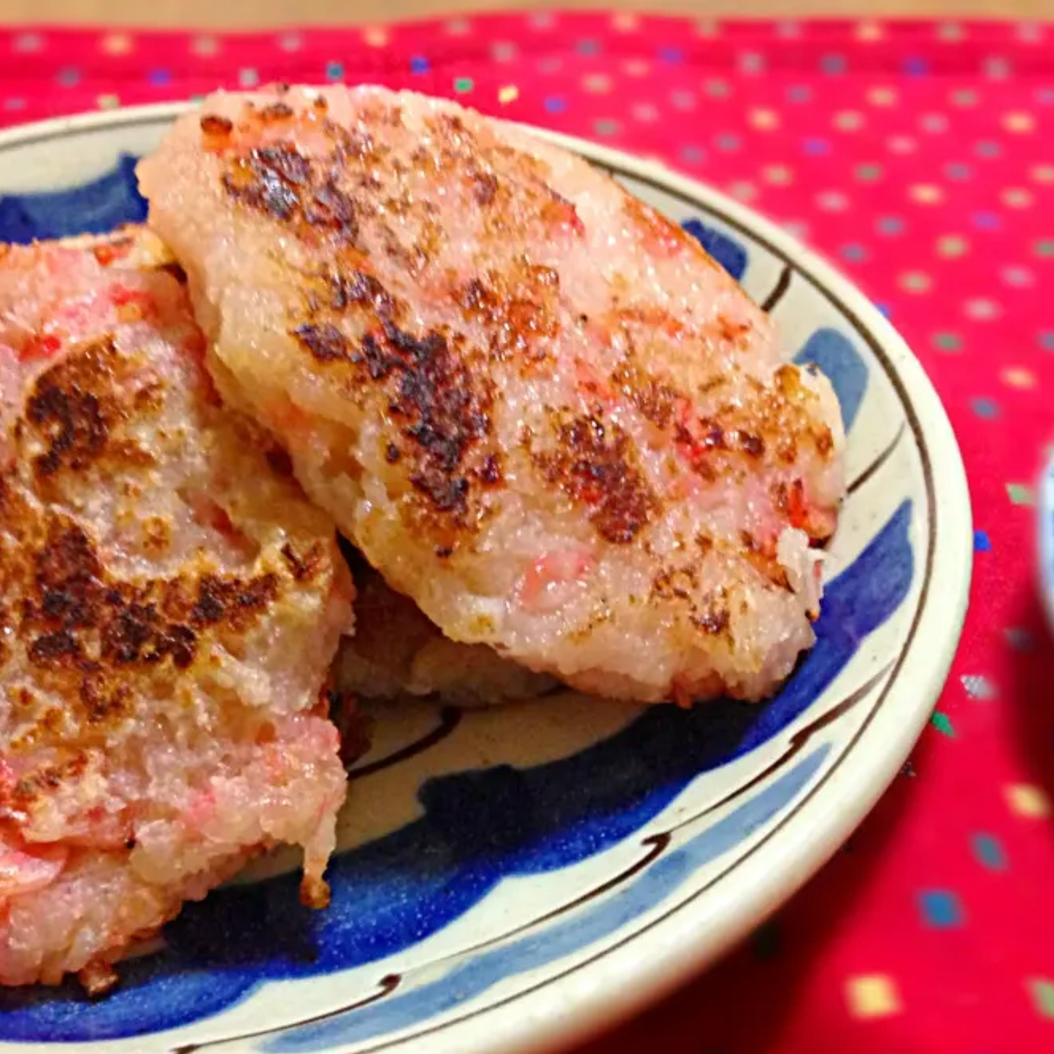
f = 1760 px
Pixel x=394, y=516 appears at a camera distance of 184mm.
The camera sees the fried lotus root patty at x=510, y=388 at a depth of 193mm.
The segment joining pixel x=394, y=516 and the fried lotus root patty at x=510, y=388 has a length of 20mm.
